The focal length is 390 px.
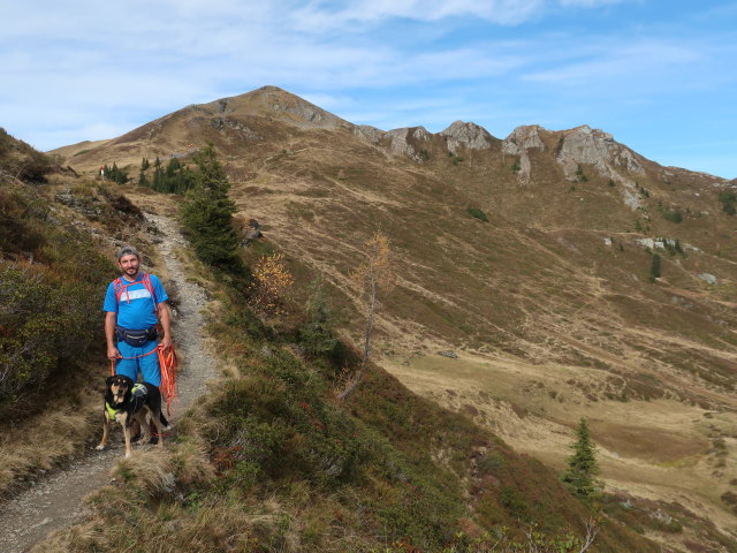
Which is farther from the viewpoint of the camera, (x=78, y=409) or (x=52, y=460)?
(x=78, y=409)

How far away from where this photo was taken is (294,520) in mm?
5777

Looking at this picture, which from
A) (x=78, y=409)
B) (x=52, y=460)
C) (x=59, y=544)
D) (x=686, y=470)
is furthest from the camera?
(x=686, y=470)

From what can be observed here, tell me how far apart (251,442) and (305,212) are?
71.2 m

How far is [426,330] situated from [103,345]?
42901 millimetres

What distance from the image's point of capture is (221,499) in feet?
17.7

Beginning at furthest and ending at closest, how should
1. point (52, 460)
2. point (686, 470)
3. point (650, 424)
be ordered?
point (650, 424)
point (686, 470)
point (52, 460)

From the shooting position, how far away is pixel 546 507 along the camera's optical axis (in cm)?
1756

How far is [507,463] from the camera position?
19.2 metres

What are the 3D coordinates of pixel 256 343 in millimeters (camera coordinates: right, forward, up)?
(-4066, 14008, -2440)

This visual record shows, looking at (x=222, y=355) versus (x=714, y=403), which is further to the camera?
(x=714, y=403)

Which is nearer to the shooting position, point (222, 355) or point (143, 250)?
point (222, 355)

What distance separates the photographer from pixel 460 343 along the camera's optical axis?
48.0 meters

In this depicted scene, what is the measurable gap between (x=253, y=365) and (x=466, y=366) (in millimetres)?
34032

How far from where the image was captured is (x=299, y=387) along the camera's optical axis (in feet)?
38.2

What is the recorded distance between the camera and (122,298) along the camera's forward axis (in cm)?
559

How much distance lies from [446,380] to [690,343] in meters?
50.0

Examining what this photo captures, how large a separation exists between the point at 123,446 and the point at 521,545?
246 inches

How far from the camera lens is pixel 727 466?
105ft

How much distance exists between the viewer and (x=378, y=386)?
21922mm

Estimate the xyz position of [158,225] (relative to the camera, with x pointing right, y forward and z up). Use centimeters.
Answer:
(-1644, 3027, 401)

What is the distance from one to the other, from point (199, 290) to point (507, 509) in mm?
16603

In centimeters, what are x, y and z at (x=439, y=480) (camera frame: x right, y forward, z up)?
(288, 1572, -831)
